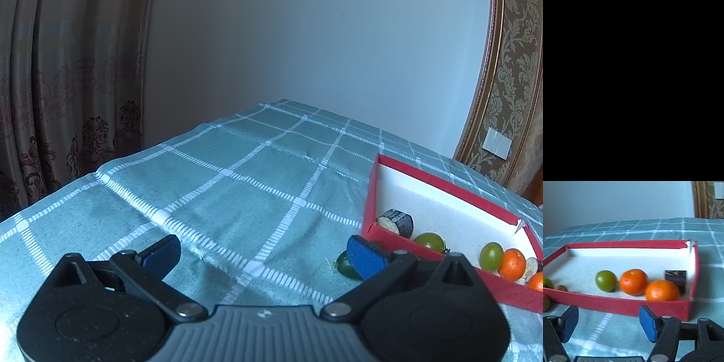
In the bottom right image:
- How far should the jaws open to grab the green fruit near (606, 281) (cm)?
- Roughly 3.6 centimetres.
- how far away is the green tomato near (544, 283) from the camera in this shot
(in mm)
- Roughly 292 millimetres.
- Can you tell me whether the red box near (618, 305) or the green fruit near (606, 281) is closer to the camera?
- The red box.
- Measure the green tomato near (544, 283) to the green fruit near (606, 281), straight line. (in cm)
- Roughly 11.2 centimetres.
